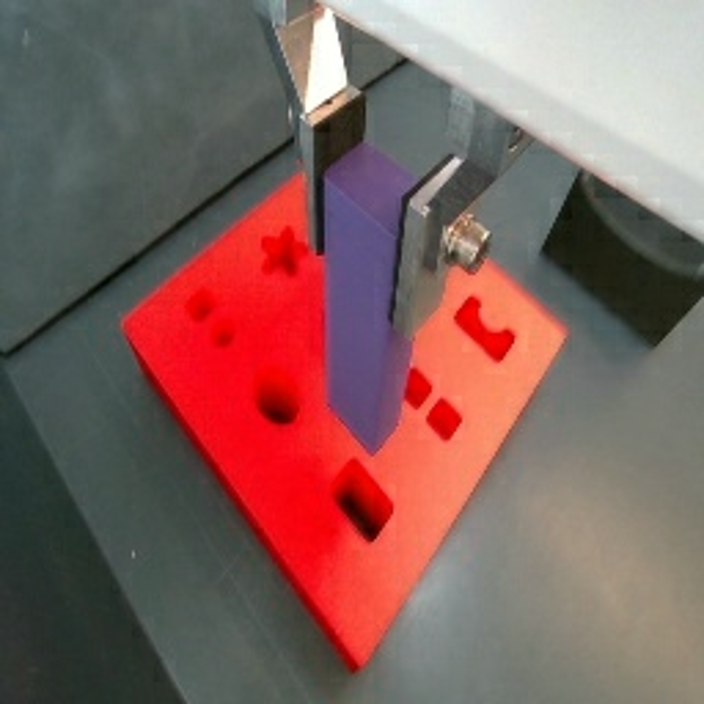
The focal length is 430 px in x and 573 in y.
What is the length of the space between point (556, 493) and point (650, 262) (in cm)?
16.7

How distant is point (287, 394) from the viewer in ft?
0.997

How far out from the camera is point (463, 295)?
328 millimetres

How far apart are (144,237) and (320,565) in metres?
0.275

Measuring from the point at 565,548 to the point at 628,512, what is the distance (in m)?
0.059

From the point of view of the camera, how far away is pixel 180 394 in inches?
10.97

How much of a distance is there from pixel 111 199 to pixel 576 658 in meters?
0.437

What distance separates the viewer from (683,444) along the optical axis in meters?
0.345

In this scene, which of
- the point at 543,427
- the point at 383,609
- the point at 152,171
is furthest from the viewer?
the point at 152,171

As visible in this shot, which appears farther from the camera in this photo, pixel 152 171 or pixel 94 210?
pixel 152 171

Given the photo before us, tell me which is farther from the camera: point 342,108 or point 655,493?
point 655,493

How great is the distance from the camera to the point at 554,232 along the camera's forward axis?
40.4 centimetres

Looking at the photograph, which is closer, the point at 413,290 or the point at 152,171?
the point at 413,290

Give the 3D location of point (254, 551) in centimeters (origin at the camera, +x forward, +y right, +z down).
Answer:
(28.9, -6.0, 9.9)

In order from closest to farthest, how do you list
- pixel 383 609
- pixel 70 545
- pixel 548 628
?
pixel 383 609, pixel 70 545, pixel 548 628

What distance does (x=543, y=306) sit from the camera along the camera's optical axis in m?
0.394

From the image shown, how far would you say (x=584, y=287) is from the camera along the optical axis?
15.94 inches

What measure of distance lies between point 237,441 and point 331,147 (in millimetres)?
175

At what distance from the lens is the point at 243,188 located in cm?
43.0

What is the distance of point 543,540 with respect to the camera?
1.000 feet

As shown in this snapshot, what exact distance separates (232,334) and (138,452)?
94 mm

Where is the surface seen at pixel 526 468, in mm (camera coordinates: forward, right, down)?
(327, 139, 65)

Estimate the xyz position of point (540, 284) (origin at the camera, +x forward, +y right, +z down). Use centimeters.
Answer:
(40.5, 18.6, -5.0)
